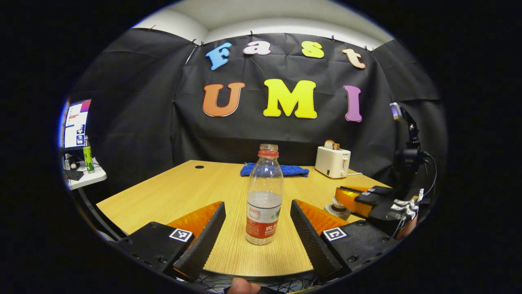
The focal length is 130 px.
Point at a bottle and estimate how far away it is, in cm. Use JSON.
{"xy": [264, 192], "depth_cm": 15.8}
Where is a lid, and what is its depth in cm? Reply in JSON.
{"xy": [337, 207], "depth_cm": 19.8}
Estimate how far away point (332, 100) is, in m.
0.659
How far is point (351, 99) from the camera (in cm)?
64.6
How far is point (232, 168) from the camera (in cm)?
65.7
